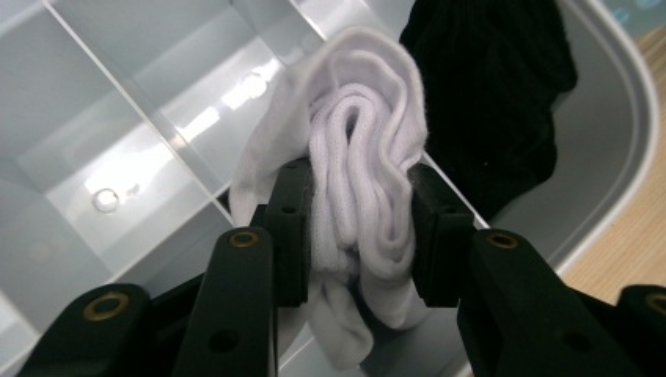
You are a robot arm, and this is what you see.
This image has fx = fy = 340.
depth of the rolled white sock at pixel (365, 157)	0.09m.
the grey divided tray at pixel (118, 118) camera distance	0.16m.
range to the spot at (145, 183)	0.15m.
depth to the spot at (618, 184)	0.10m.
far object the black sock at pixel (486, 87) vs the spot at (179, 206)	The spot at (179, 206).
the spot at (161, 71) camera range	0.16m.
